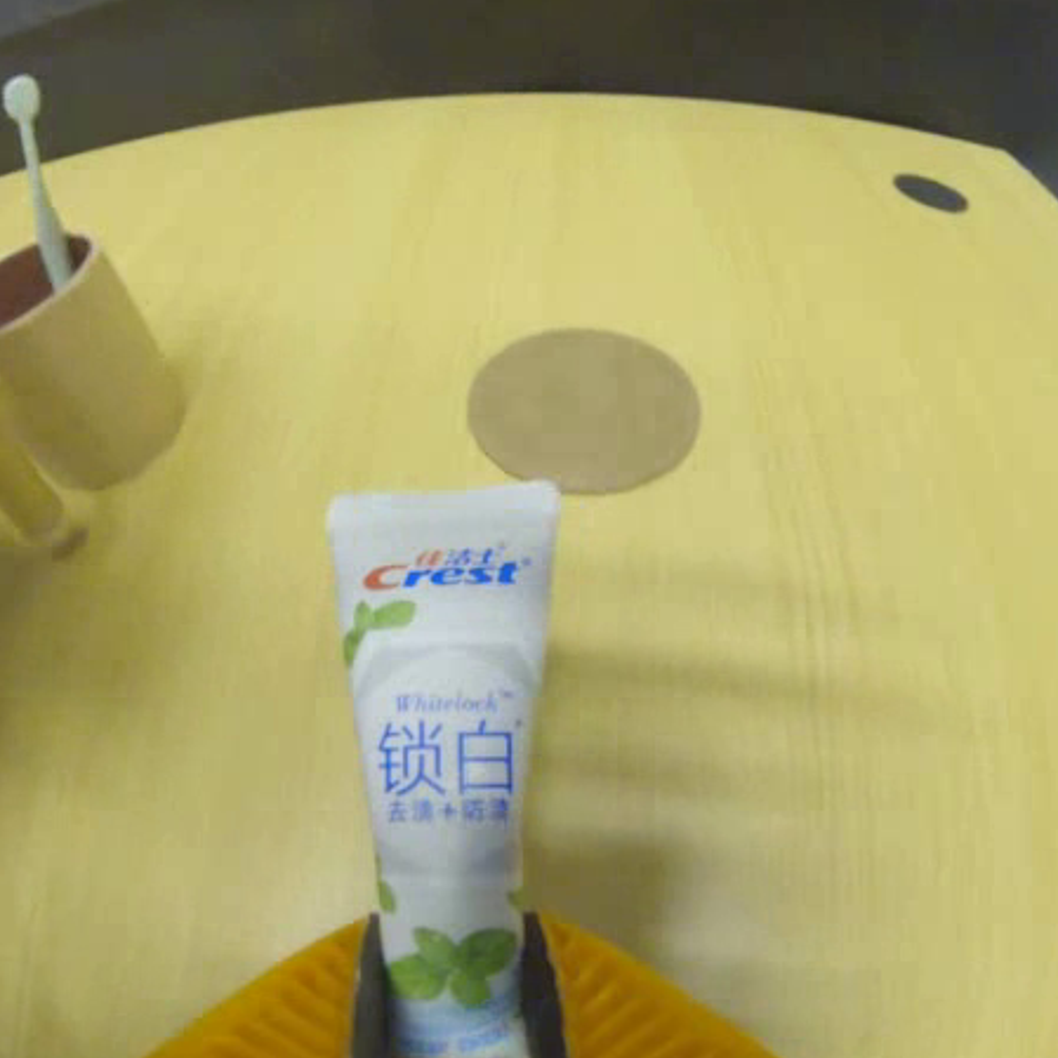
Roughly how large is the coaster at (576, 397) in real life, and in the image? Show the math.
True span: about 9.4 cm
Edges: (470, 411), (698, 411)
Apparent span = 698 - 470 = 228 px
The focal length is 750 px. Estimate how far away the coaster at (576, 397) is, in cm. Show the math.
Depth = focal length * true span / apparent span = 750 * 9.4 / 228 = 30.9 cm
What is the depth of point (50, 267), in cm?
24.1
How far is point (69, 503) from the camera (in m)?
0.29
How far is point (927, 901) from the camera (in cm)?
18.0
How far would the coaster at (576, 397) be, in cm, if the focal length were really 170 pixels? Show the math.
Depth = focal length * true span / apparent span = 170 * 9.4 / 228 = 7.0 cm
